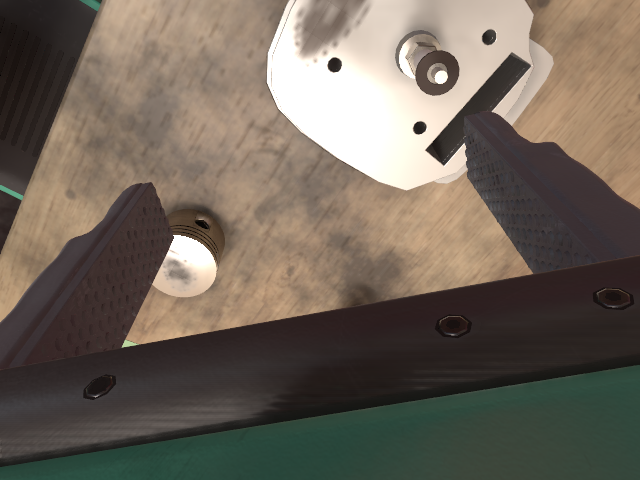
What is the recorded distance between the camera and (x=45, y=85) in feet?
3.257

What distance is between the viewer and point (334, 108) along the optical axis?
305 millimetres

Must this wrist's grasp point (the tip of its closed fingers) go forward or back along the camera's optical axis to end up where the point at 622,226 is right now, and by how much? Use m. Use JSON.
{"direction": "back", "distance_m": 0.087}

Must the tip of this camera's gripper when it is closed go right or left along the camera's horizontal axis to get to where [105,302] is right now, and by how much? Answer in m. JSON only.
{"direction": "left", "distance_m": 0.054}

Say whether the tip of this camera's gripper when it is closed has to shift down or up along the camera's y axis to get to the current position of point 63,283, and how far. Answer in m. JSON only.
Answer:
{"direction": "down", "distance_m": 0.032}

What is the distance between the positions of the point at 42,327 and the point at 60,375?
41 millimetres

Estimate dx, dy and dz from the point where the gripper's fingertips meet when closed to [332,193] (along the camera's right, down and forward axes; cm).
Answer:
(1.3, -1.6, 22.4)

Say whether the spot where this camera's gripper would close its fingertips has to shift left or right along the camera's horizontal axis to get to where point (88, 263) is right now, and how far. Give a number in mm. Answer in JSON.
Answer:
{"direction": "left", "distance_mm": 58}

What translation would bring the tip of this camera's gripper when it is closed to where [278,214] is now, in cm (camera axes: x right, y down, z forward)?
(-3.0, 0.1, 23.3)

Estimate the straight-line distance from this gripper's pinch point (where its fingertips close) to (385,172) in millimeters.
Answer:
150

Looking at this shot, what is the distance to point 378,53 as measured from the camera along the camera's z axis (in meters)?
0.290

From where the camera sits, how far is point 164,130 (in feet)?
1.252

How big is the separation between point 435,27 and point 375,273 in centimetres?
22.0

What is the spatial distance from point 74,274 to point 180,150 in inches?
10.75

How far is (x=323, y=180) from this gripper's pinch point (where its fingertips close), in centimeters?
22.0

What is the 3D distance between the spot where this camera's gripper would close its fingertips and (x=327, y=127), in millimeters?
135

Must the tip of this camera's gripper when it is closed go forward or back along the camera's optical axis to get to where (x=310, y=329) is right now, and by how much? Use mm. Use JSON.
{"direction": "back", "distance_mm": 110}

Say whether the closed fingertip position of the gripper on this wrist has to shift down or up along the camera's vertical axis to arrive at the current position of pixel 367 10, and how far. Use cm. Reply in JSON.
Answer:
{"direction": "up", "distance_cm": 10.3}

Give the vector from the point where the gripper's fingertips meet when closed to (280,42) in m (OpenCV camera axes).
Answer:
(-0.019, -0.089, 0.102)

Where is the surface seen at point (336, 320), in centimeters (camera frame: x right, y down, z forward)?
(0.2, 1.2, 7.5)
